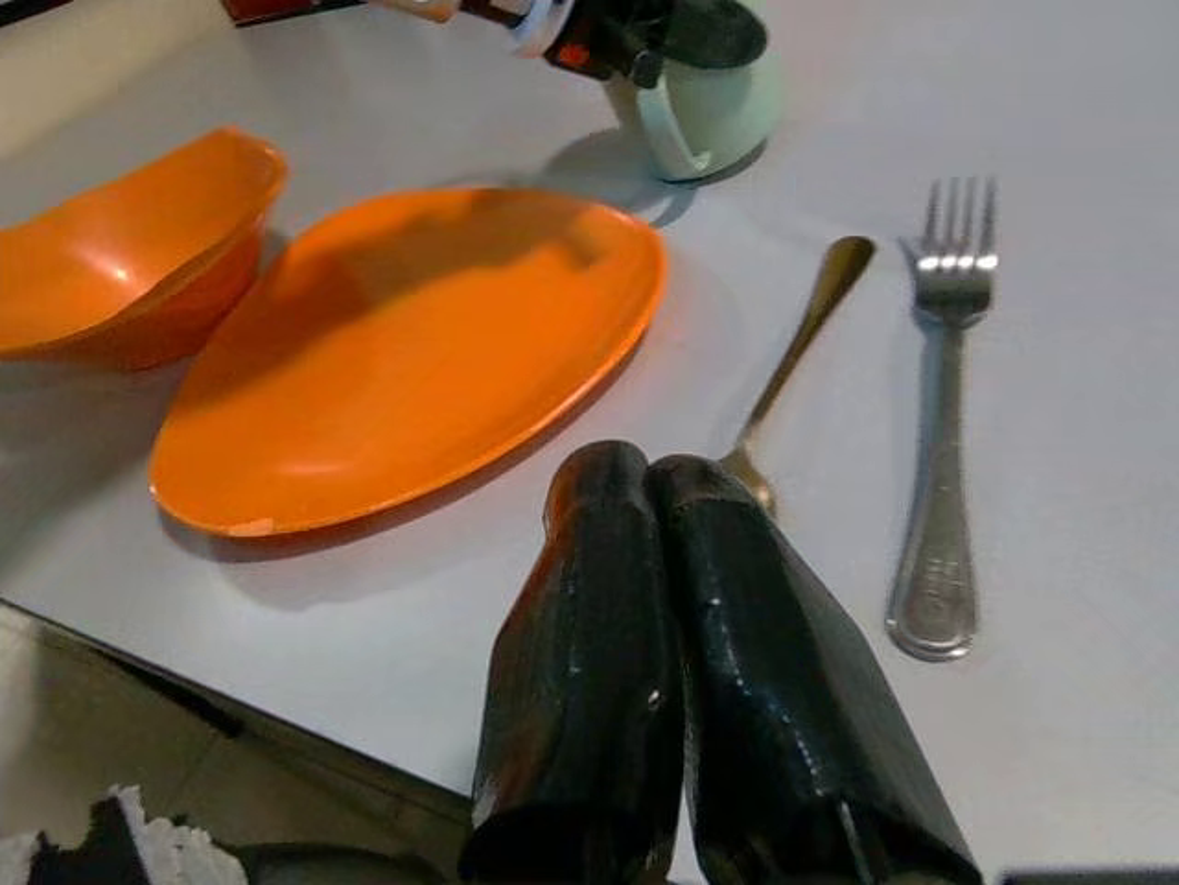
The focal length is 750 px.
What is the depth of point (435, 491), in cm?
26.8
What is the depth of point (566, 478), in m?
0.09
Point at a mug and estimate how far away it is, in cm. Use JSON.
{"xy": [702, 120], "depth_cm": 33.0}
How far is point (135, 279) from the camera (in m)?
0.43
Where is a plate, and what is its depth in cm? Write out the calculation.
Location: (428, 327)
Opposite edges: (153, 462), (648, 229)
Apparent size = √((648 - 153)² + (462 - 229)²) = 547 px
Actual size ≈ 22.8 cm
Depth = focal length · actual size / apparent size = 750 · 22.8 / 547 = 31.3 cm
